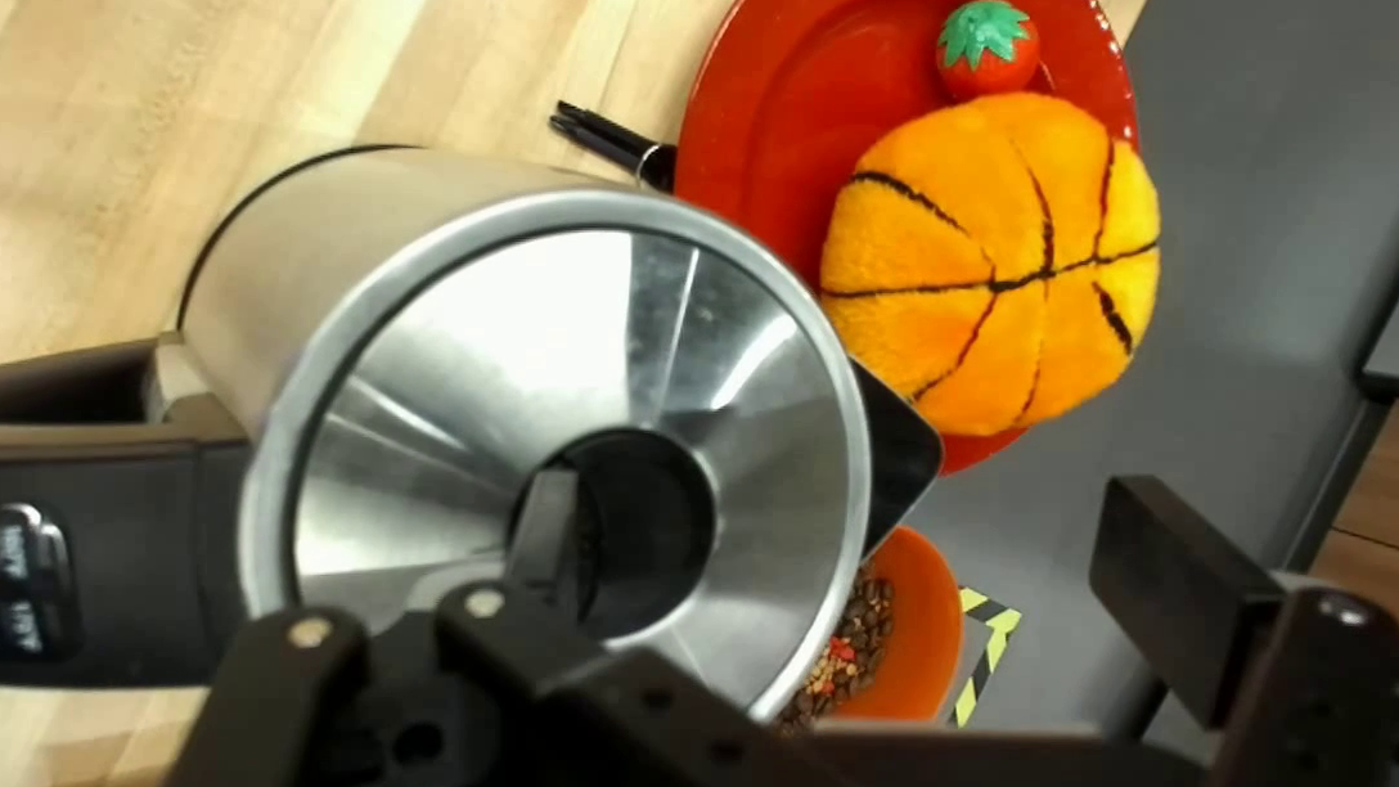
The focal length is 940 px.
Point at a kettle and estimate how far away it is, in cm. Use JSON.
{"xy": [472, 320], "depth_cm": 15.3}
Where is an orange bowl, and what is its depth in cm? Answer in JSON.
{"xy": [907, 691], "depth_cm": 45.1}
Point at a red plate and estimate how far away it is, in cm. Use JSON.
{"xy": [815, 76], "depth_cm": 41.5}
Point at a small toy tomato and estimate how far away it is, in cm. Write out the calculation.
Location: (986, 57)
Edge pixels: (936, 57), (1038, 36)
Size in the image = sqrt((1038 - 936)^2 + (57 - 36)^2) = 104 px
True size ≈ 4.4 cm
Distance = focal length * true size / size in the image = 940 * 4.4 / 104 = 39.8 cm
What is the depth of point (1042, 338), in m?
0.37
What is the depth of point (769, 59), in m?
0.40
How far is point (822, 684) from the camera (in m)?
0.44
